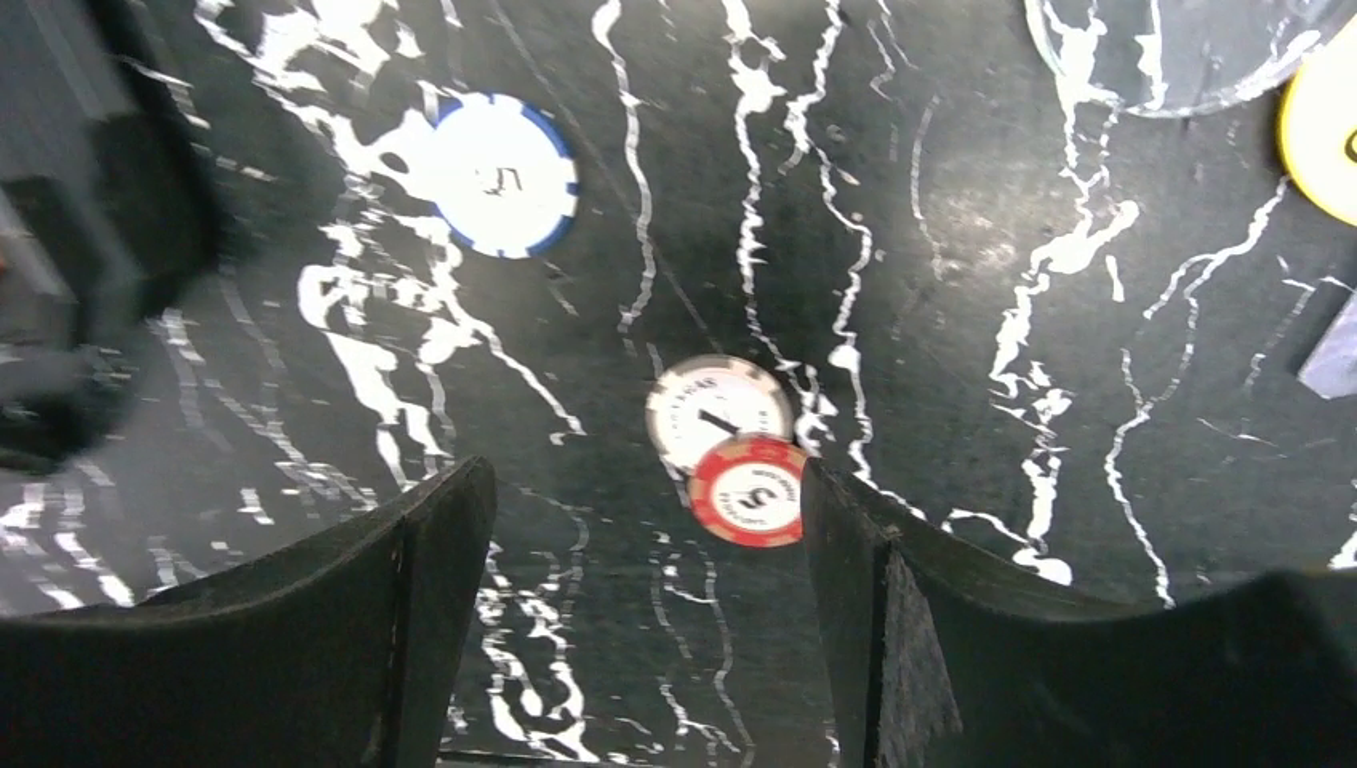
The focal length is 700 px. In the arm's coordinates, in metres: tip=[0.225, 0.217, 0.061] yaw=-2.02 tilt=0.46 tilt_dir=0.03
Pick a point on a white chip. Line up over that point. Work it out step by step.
White chip: pixel (712, 405)
Spot straight below the gripper: (686, 381)
Error right in the picture ≈ 0.008 m
Error up in the picture ≈ -0.007 m
Picture right, in the arm's axes = (cos(yaw), sin(yaw)) = (cos(-2.02), sin(-2.02)) = (-0.434, -0.901)
Picture up, in the arm's axes = (-sin(yaw), cos(yaw)) = (0.901, -0.434)
Move = error right × picture right + error up × picture up = 0.008 × (-0.434, -0.901) + (-0.007) × (0.901, -0.434) = (-0.010, -0.004) m
New position = tip + move = (0.225, 0.217) + (-0.010, -0.004) = (0.215, 0.213) m
Length of the move = √((-0.010)² + (-0.004)²) = 0.011 m
Lined up already (within 0.02 m)? 0.011 < 0.02, so yes
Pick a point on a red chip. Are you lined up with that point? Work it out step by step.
Red chip: pixel (746, 492)
Spot straight below the gripper: (686, 381)
Error right in the picture ≈ 0.018 m
Error up in the picture ≈ -0.033 m
Picture right, in the arm's axes = (cos(yaw), sin(yaw)) = (cos(-2.02), sin(-2.02)) = (-0.434, -0.901)
Picture up, in the arm's axes = (-sin(yaw), cos(yaw)) = (0.901, -0.434)
Move = error right × picture right + error up × picture up = 0.018 × (-0.434, -0.901) + (-0.033) × (0.901, -0.434) = (-0.038, -0.002) m
New position = tip + move = (0.225, 0.217) + (-0.038, -0.002) = (0.187, 0.215) m
Length of the move = √((-0.038)² + (-0.002)²) = 0.038 m
Lined up (within 0.02 m)? 0.038 ≥ 0.02, so no
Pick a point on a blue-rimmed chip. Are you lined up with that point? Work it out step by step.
Blue-rimmed chip: pixel (506, 175)
Spot straight below the gripper: (686, 381)
Error right in the picture ≈ -0.045 m
Error up in the picture ≈ 0.053 m
Picture right, in the arm's axes = (cos(yaw), sin(yaw)) = (cos(-2.02), sin(-2.02)) = (-0.434, -0.901)
Picture up, in the arm's axes = (-sin(yaw), cos(yaw)) = (0.901, -0.434)
Move = error right × picture right + error up × picture up = -0.045 × (-0.434, -0.901) + 0.053 × (0.901, -0.434) = (0.067, 0.018) m
New position = tip + move = (0.225, 0.217) + (0.067, 0.018) = (0.292, 0.235) m
Length of the move = √(0.067² + 0.018²) = 0.069 m
Lined up (within 0.02 m)? 0.069 ≥ 0.02, so no
